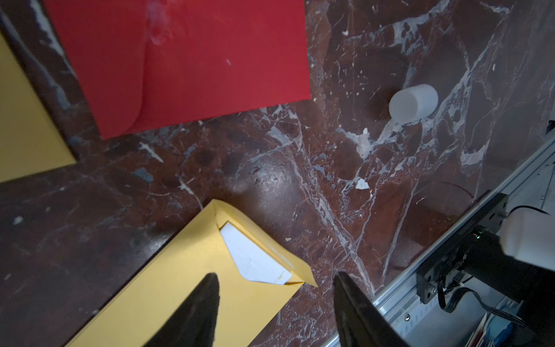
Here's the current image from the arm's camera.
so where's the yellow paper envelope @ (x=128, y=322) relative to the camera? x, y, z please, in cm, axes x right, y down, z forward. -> [-8.6, 8.2, 11.3]
